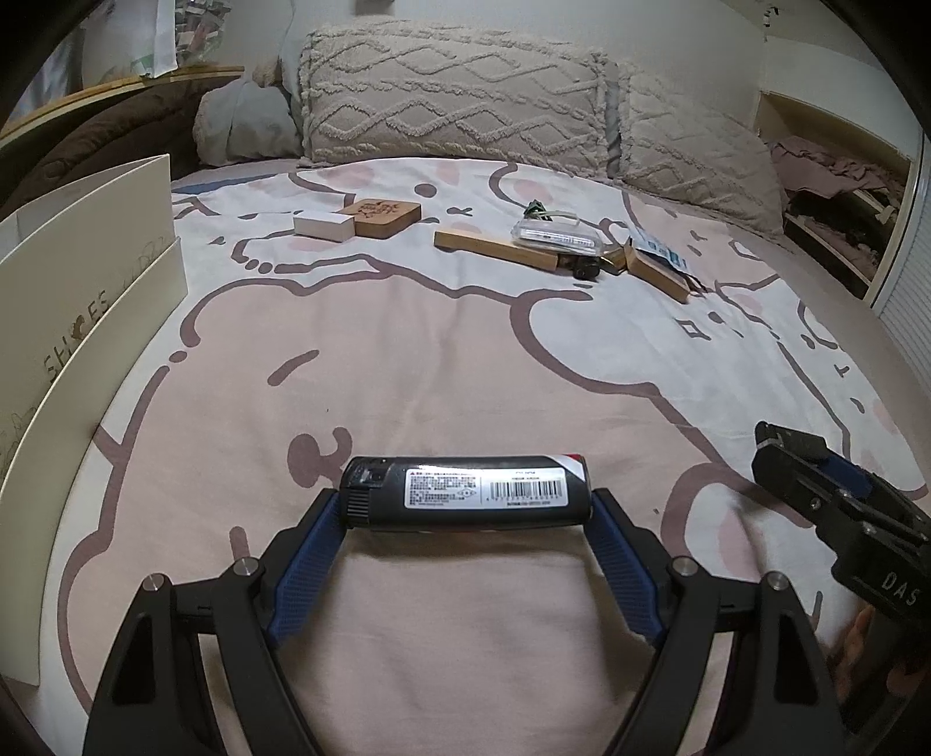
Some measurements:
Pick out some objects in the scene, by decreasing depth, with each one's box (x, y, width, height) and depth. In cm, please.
1. small white box: [294, 211, 61, 31]; 26.9 cm
2. long wooden block: [434, 229, 124, 43]; 25.9 cm
3. clear plastic case: [512, 219, 92, 37]; 24.4 cm

